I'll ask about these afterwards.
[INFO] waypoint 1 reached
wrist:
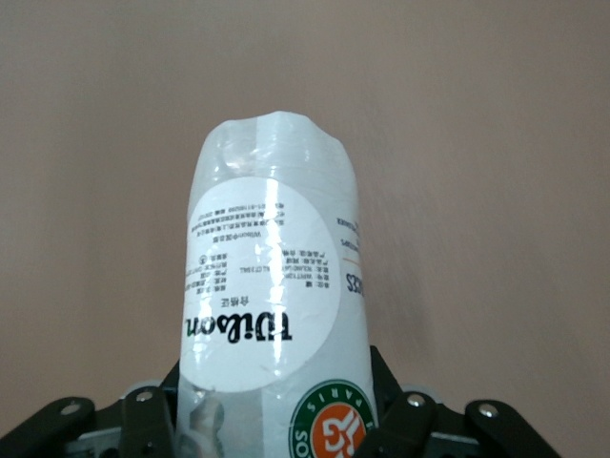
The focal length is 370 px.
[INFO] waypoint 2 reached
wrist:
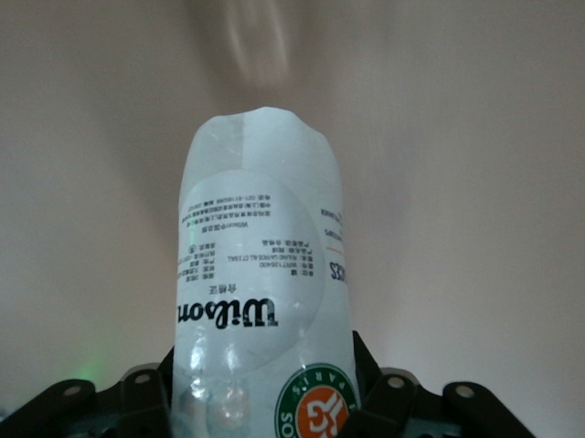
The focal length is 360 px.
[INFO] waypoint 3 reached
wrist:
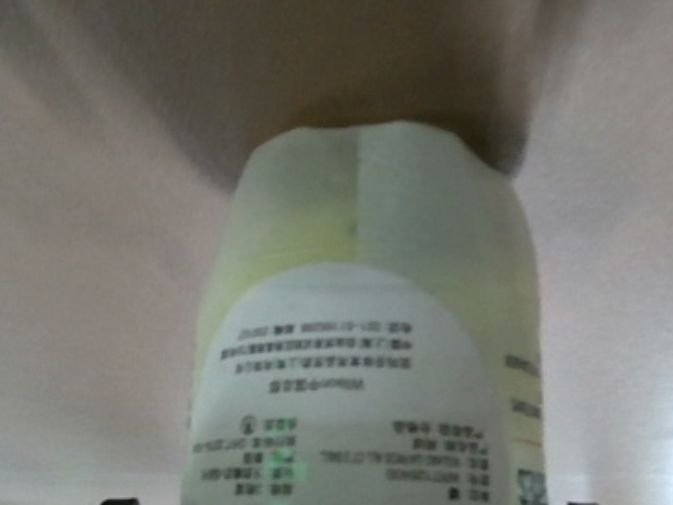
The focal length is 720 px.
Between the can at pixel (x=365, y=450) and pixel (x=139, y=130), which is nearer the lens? The can at pixel (x=365, y=450) is nearer.
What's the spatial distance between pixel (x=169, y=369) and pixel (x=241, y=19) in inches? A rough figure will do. Somewhere around 8 inches.
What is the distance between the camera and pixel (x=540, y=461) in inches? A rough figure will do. The depth is 5 inches.
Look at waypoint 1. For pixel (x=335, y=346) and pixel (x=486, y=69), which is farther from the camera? Pixel (x=486, y=69), by depth.
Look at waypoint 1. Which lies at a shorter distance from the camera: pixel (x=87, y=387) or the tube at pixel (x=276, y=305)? The tube at pixel (x=276, y=305) is in front.
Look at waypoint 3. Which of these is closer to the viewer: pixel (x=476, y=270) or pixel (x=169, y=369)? Should be pixel (x=476, y=270).
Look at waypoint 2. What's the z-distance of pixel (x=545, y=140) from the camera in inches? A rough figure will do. It's 9 inches away.
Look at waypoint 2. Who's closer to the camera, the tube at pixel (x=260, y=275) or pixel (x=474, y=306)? The tube at pixel (x=260, y=275) is closer.
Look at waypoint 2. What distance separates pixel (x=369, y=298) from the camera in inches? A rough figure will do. It's 14 inches away.
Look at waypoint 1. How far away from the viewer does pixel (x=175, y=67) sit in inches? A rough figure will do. I'd say 10 inches.
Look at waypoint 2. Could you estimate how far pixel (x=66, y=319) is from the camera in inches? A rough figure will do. Its depth is about 18 inches.
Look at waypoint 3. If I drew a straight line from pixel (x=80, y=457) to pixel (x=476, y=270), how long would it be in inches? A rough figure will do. They're about 18 inches apart.
